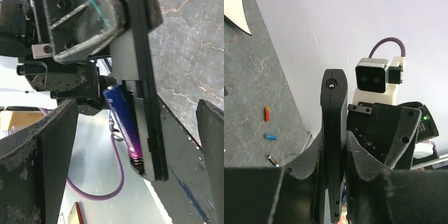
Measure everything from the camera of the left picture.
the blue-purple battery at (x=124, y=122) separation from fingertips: 1.1 centimetres
